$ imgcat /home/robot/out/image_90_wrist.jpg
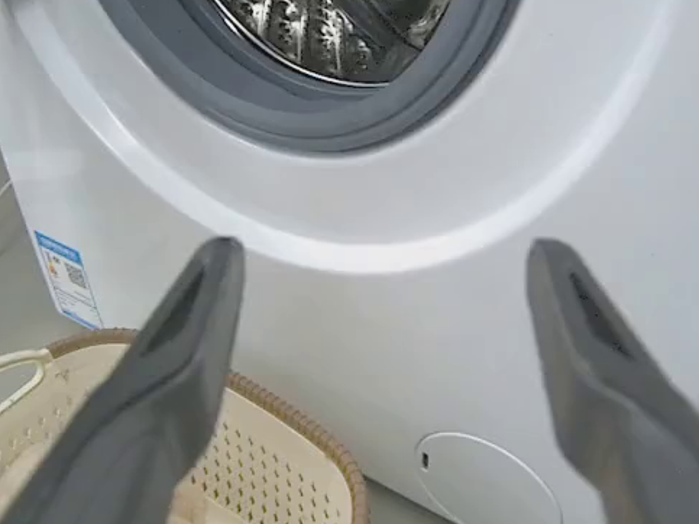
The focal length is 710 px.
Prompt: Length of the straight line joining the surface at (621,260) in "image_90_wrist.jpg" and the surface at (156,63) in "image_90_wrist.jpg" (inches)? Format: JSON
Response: {"estimate_in": 13.3}

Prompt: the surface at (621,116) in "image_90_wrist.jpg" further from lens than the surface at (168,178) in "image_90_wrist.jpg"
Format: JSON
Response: {"estimate": false}

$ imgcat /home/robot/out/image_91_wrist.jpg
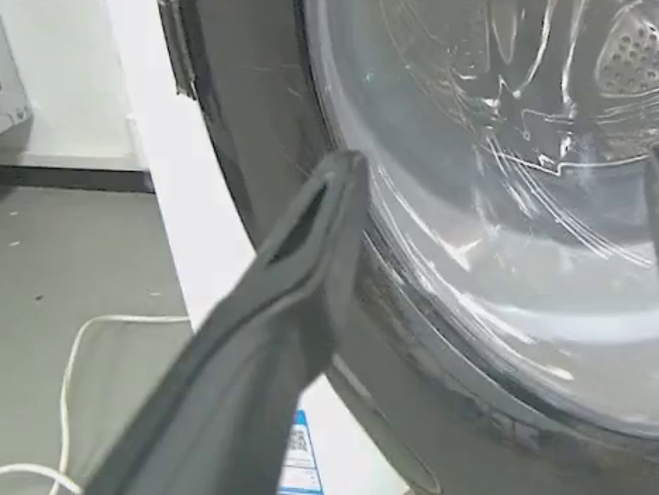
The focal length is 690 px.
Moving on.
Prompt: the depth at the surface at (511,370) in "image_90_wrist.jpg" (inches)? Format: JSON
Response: {"estimate_in": 17.1}

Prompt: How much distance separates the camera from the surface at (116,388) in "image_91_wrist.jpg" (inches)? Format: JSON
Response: {"estimate_in": 35.5}

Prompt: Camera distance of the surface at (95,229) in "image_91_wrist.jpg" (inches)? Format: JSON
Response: {"estimate_in": 47.2}

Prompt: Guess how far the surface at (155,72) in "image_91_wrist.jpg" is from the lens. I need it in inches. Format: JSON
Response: {"estimate_in": 18.5}

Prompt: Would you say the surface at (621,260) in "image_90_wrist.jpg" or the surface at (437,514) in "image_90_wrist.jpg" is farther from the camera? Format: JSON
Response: {"estimate": "surface at (437,514) in \"image_90_wrist.jpg\""}

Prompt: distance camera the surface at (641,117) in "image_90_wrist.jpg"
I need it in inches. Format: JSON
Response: {"estimate_in": 12.1}

